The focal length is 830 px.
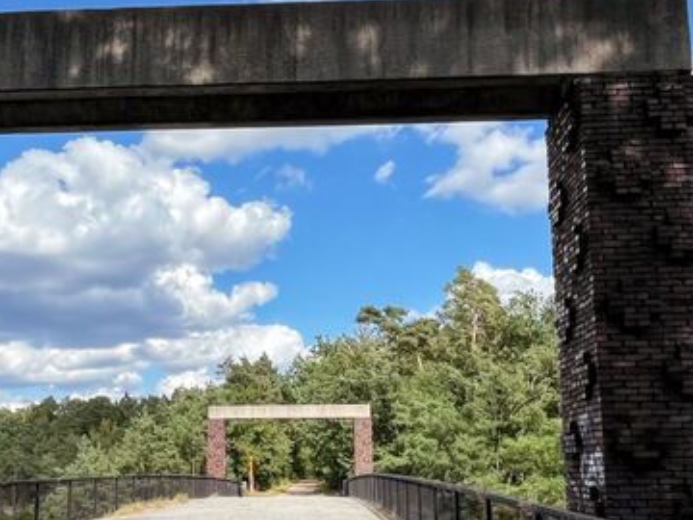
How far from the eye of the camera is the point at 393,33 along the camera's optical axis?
22.8 ft

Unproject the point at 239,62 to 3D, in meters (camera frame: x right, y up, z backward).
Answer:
(-0.90, 1.57, -6.92)

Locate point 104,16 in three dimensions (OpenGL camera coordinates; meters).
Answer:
(-2.02, 1.98, -6.97)

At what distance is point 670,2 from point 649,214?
5.51 ft

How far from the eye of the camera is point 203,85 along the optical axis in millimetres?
6903

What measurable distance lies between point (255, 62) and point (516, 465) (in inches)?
1036

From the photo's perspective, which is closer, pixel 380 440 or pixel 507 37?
pixel 507 37

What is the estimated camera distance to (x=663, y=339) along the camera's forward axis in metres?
6.08

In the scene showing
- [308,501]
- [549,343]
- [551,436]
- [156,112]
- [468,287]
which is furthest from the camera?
[468,287]

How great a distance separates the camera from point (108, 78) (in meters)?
6.87

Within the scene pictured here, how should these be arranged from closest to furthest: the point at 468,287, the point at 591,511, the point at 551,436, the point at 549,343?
1. the point at 591,511
2. the point at 551,436
3. the point at 549,343
4. the point at 468,287

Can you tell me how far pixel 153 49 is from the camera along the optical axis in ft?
22.7

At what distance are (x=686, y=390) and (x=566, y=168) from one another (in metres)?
1.99

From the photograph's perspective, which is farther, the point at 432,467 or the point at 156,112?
the point at 432,467

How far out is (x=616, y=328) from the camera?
19.9 ft

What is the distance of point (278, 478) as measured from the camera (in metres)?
57.8

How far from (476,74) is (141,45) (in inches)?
106

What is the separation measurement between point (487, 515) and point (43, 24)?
5.66 m

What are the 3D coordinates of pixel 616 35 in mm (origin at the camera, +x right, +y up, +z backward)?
(2006, 1654, -6738)

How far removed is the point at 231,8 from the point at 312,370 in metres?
56.6

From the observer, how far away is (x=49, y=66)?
6.86 m

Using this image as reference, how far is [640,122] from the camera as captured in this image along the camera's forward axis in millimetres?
6539

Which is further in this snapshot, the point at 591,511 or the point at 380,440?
the point at 380,440
